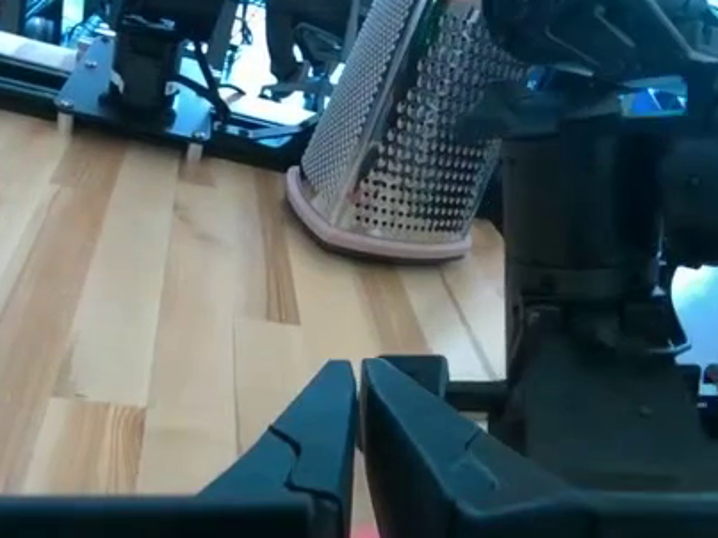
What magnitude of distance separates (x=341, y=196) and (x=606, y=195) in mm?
254

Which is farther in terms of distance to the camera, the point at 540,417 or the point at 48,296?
the point at 48,296

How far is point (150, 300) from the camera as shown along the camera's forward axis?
0.331 m

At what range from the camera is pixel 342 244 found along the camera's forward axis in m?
0.436

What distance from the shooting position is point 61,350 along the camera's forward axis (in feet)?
0.906

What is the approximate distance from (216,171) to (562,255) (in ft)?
1.149

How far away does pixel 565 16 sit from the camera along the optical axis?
0.625 feet

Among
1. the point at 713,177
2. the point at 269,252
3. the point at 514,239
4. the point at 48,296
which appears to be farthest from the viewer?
the point at 269,252

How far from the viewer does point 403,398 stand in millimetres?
86

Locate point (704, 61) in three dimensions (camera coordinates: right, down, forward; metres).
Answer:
(0.103, -0.062, 0.183)

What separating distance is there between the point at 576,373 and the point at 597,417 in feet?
0.058

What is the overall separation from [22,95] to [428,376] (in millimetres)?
413

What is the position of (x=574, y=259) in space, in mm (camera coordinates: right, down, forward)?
(74, -3, 208)

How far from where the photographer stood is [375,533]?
10.16 inches

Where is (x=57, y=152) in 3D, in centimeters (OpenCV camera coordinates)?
(-23.3, -9.0, 42.8)

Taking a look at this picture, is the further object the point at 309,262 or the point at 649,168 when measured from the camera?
the point at 309,262

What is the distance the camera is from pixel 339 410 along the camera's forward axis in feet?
0.261

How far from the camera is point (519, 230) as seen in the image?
0.219 metres

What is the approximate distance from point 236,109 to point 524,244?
43.2cm

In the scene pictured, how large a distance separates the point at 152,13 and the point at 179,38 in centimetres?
3.5

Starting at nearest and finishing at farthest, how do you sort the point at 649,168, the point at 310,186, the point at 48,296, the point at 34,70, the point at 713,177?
the point at 713,177 < the point at 649,168 < the point at 48,296 < the point at 310,186 < the point at 34,70

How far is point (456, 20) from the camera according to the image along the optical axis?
382 millimetres

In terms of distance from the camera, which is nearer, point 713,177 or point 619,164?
point 713,177
